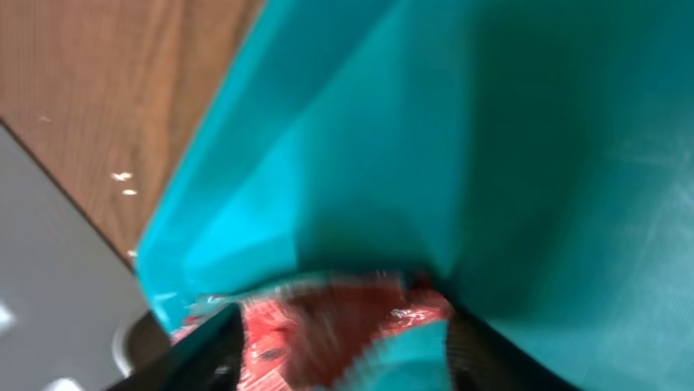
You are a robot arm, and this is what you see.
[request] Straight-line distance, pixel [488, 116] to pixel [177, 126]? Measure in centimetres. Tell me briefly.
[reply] Pixel [488, 116] and pixel [177, 126] sit about 11.0 centimetres from each other.
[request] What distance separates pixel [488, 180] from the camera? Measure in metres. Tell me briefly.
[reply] From where the picture was taken, pixel [488, 180] is about 0.081 metres away.
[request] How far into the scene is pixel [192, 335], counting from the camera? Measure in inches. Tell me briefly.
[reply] Pixel [192, 335] lies at roughly 2.9 inches from the camera.
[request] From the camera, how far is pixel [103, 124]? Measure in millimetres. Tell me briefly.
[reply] The range from the camera to pixel [103, 124] is 157 millimetres.
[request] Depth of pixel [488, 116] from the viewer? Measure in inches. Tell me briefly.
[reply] The depth of pixel [488, 116] is 3.0 inches.
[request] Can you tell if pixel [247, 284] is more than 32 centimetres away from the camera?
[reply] no
